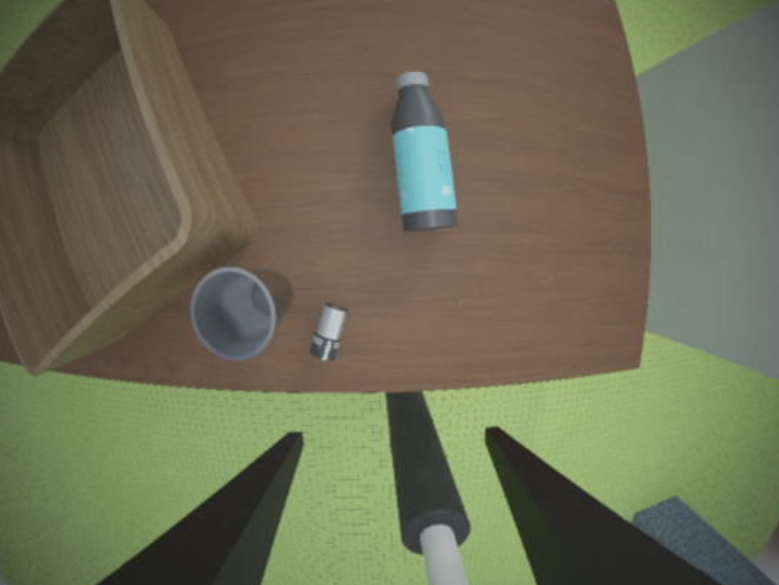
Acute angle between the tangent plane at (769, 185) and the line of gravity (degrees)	0
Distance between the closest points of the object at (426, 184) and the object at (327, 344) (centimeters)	9.0
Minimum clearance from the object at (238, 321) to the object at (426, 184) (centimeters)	11.6
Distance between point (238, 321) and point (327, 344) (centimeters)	8.4
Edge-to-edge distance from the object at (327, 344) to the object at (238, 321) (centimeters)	2.9
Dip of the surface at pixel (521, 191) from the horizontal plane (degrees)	0
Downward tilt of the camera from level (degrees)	82
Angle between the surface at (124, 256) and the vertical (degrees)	90
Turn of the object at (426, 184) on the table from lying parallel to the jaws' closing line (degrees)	85
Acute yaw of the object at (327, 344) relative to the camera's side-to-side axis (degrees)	72
